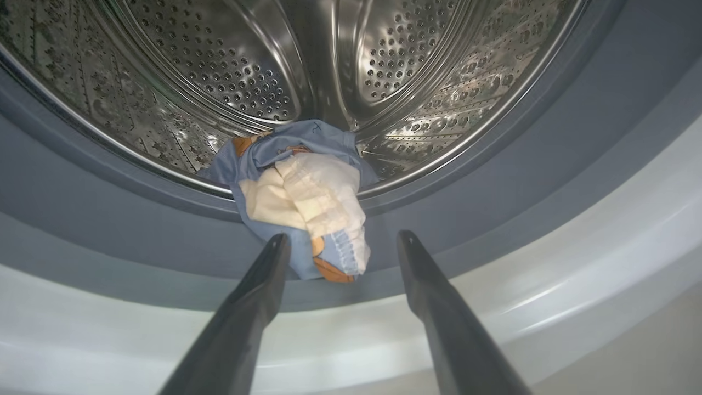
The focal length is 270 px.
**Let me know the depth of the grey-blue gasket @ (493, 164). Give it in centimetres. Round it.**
Estimated at 16cm.

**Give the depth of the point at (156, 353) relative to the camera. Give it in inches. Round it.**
I'd say 5in.

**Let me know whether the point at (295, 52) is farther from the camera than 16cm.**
Yep.

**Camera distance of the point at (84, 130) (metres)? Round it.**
Roughly 0.14m from the viewpoint.

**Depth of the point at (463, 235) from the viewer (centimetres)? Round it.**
Maybe 14cm.

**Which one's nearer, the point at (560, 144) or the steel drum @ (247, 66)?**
the point at (560, 144)

